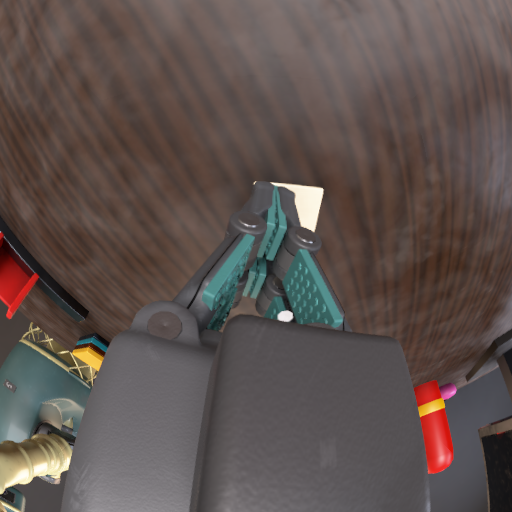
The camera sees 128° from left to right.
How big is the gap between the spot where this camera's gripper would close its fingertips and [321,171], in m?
0.055

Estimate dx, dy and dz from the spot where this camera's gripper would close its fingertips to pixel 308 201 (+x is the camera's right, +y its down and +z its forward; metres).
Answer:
(0.031, -0.022, 0.012)

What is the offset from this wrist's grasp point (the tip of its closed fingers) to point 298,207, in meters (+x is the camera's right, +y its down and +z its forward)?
(0.025, -0.019, 0.015)

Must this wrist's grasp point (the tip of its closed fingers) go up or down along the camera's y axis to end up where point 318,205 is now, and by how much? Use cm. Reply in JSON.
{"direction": "up", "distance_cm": 2.0}

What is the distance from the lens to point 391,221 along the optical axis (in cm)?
15.5

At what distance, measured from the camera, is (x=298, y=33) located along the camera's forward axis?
0.269 ft

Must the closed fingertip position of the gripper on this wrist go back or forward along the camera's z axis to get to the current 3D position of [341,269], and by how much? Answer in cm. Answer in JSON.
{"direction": "forward", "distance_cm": 5.3}

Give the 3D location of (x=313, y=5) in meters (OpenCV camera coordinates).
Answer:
(0.031, -0.137, 0.068)

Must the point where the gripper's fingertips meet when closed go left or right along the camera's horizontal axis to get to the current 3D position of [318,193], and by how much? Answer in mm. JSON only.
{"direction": "right", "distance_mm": 37}

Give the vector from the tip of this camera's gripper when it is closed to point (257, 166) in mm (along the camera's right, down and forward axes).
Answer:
(-3, -42, 2)

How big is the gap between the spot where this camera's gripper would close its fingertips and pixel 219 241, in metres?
0.052

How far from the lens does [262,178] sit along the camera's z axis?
142 millimetres

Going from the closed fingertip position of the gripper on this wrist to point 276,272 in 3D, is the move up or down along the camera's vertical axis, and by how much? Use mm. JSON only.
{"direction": "down", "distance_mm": 21}

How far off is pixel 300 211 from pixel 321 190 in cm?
2.1

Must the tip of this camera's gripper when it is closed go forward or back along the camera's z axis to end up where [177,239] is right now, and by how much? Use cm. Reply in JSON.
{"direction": "forward", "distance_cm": 4.1}

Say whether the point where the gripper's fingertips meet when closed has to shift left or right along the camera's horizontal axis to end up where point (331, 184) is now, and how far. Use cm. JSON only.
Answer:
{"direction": "right", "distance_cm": 4.6}

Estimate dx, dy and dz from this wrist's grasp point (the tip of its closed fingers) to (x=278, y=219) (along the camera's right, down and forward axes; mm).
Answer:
(6, -2, -34)

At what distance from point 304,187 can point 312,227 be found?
3.2 cm

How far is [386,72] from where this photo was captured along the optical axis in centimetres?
8.9

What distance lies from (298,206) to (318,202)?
0.045ft
